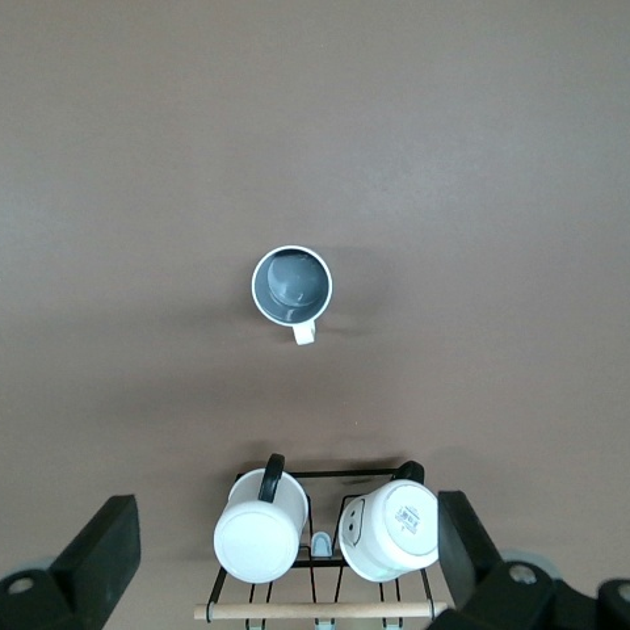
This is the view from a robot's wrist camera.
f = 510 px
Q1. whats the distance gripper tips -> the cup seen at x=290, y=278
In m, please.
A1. 0.449 metres

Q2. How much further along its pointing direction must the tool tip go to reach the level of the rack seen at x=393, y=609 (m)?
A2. 0.296 metres

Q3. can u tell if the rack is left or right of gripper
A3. right

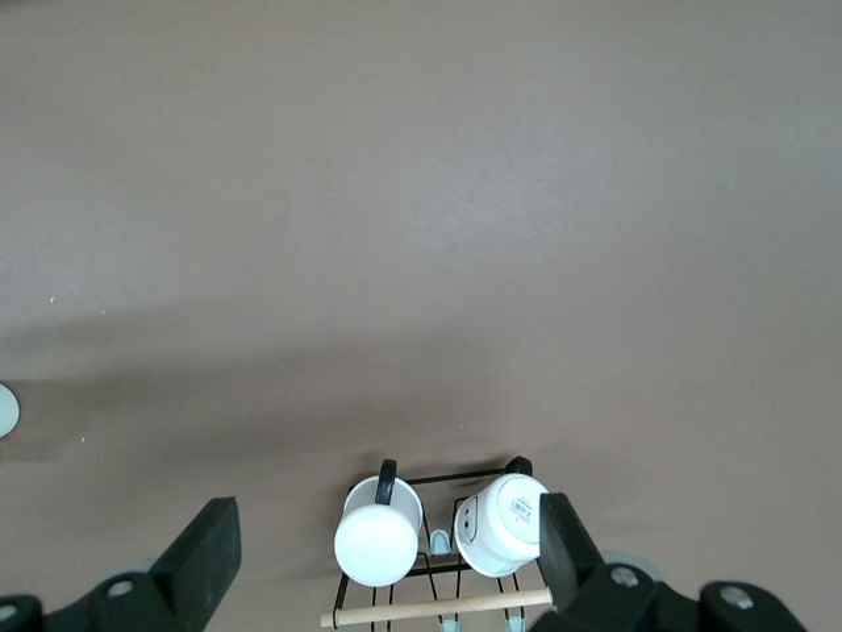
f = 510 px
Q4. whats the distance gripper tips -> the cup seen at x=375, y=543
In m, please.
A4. 0.392 metres

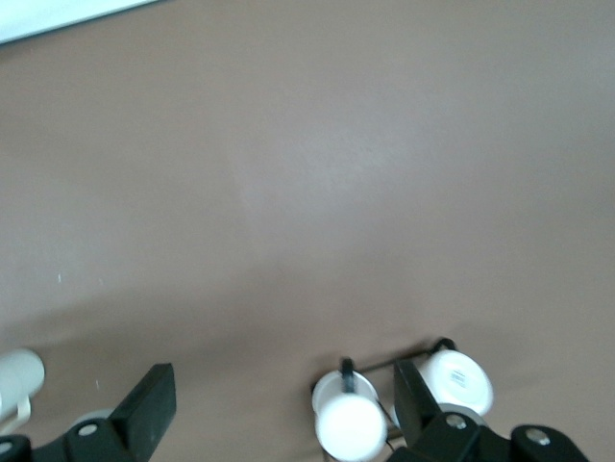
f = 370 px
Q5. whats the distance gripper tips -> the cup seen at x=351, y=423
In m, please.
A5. 0.362 metres

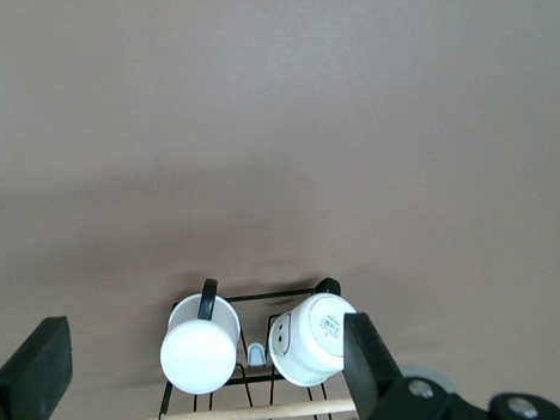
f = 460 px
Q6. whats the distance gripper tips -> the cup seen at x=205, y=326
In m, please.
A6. 0.382 metres

